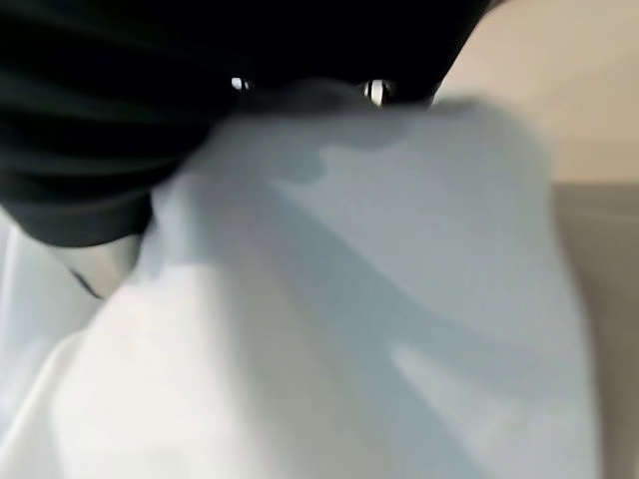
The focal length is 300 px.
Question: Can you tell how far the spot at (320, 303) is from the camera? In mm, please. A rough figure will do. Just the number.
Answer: 89

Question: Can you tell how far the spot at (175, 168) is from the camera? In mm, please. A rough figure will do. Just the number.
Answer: 77

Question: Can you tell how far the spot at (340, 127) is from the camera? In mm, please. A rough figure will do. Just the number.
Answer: 94

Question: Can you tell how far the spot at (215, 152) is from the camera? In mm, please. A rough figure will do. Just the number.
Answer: 84

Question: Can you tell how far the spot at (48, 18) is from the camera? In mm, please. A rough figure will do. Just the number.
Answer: 38

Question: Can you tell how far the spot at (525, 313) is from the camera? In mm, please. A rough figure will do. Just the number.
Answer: 101

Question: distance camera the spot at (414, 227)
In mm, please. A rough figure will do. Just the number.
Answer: 100

